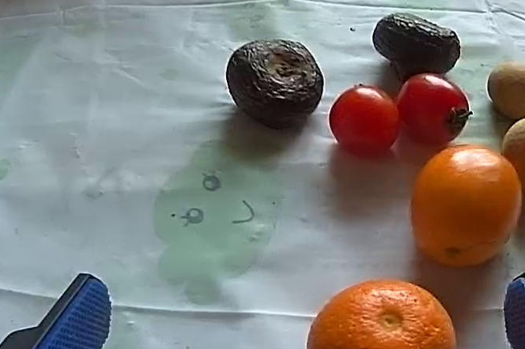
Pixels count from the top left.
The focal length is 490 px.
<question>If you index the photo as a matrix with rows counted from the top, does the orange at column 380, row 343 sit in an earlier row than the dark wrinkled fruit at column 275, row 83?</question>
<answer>no</answer>
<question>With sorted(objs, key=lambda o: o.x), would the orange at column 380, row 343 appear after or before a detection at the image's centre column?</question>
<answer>after</answer>
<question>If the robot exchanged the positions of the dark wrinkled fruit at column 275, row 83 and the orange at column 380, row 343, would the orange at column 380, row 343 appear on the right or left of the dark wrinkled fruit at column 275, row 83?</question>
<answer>left</answer>
